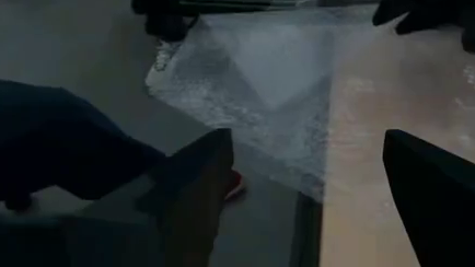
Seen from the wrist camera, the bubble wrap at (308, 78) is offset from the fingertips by 30 mm to the right.
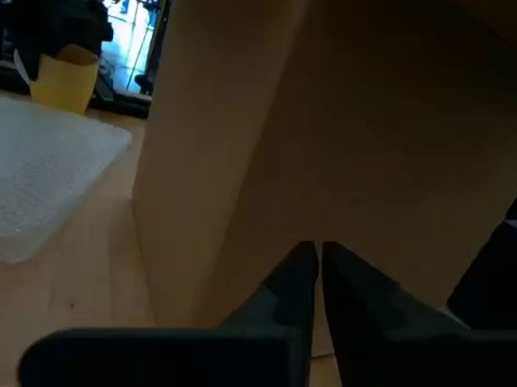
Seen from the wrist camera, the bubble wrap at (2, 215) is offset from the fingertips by 278 mm to the left.
